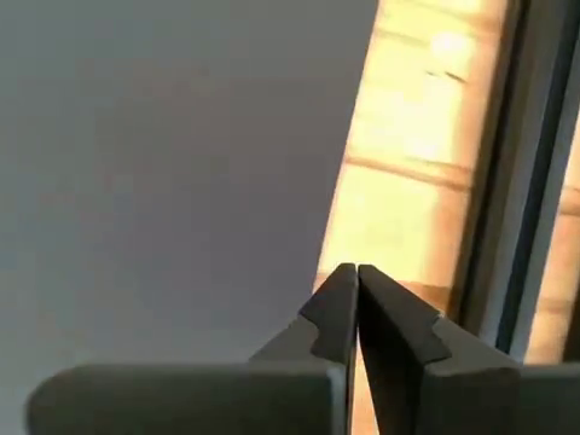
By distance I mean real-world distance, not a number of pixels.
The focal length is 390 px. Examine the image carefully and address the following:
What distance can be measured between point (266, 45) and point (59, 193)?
7.9 cm

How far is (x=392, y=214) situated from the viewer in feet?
0.449

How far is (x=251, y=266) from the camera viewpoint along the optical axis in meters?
0.135

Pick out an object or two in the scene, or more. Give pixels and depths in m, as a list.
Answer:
- black sheet [133,181]: 0.129 m

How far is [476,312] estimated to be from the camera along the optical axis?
12.7 centimetres

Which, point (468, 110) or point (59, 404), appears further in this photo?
point (468, 110)

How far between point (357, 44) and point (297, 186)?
52 mm

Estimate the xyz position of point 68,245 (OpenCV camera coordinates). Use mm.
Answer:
(-69, 9, 129)

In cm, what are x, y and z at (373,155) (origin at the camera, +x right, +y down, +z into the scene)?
(2.9, -2.2, 13.4)

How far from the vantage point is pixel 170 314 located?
0.134 metres

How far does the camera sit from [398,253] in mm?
138

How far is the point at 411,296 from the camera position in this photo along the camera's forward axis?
3.13 inches

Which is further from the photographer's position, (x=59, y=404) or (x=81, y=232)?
(x=81, y=232)

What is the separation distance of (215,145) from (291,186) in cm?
2.8

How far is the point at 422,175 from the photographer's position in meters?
0.136

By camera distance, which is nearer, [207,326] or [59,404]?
[59,404]

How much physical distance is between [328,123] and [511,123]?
0.204ft

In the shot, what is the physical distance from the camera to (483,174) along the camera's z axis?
0.136 metres
